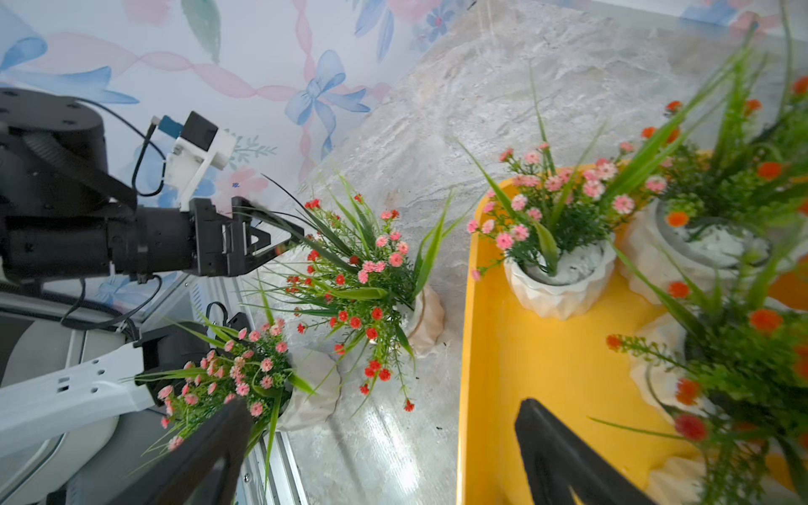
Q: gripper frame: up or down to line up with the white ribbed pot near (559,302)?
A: In gripper coordinates, pointing straight at the white ribbed pot near (559,302) requires the gripper to move down.
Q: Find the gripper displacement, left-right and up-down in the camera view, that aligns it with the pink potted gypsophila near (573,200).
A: I'd say 0.129 m to the right and 0.030 m up.
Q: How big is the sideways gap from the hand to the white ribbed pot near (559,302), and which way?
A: 0.157 m to the right, more or less.
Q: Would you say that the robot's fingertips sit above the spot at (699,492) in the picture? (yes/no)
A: Yes.
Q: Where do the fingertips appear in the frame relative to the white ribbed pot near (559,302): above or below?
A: The fingertips appear below the white ribbed pot near (559,302) in the frame.
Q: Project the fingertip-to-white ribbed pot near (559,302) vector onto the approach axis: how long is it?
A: Close to 0.152 m.
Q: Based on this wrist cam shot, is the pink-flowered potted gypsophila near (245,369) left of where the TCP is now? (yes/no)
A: Yes.
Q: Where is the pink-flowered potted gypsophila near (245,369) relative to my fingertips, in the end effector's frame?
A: The hand-frame displacement from the fingertips to the pink-flowered potted gypsophila near (245,369) is 0.145 m to the left, 0.138 m down and 0.144 m forward.
